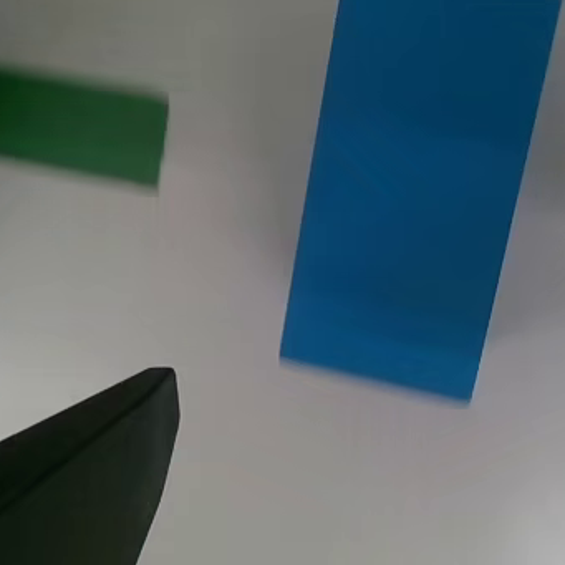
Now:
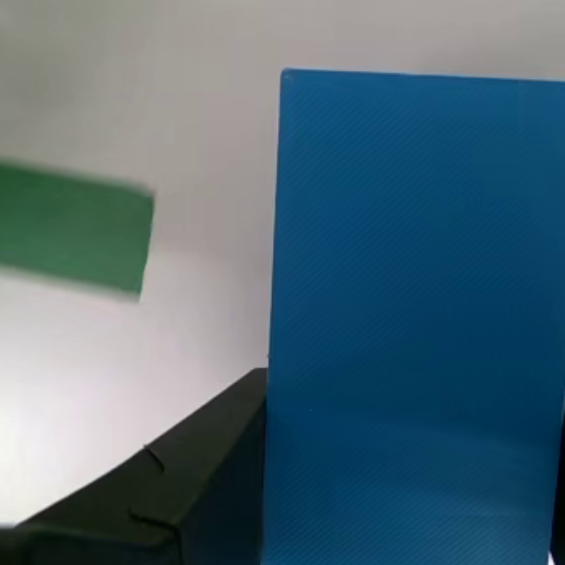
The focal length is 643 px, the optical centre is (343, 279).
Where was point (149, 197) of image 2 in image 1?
[164, 104]
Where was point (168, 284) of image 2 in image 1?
[181, 180]
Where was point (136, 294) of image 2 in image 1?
[154, 188]
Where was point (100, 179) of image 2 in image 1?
[123, 88]
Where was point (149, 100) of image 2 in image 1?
[166, 17]
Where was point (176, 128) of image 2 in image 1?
[189, 42]
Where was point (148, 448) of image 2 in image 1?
on the gripper
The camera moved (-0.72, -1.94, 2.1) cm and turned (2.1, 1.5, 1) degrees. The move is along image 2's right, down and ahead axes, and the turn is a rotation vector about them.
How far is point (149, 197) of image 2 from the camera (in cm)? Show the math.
Match in image 1: (164, 104)
Lens distortion: small
Corrected for the turn = (164, 104) rotated by (-2.1, -1.5, -1) degrees = (145, 131)
Disparity in y = 131 - 197 = -66 px
Pixels from centre = 131 - 279 = -148 px
Depth = (focal length * move down - pixels from centre * move ahead) / disparity = (643 * (-1.94) - (-148) * 2.1) / (-66) = (-1247.42 - (-310.8)) / (-66) = -936.62 / (-66) = 14.2 cm
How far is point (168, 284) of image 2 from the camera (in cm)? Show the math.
Match in image 1: (181, 180)
Lens distortion: small
Corrected for the turn = (181, 180) rotated by (-2.1, -1.5, -1) degrees = (162, 206)
Disparity in y = 206 - 284 = -78 px
Pixels from centre = 206 - 279 = -73 px
Depth = (focal length * move down - pixels from centre * move ahead) / disparity = (643 * (-1.94) - (-73) * 2.1) / (-78) = (-1247.42 - (-153.3)) / (-78) = -1094.12 / (-78) = 14.0 cm
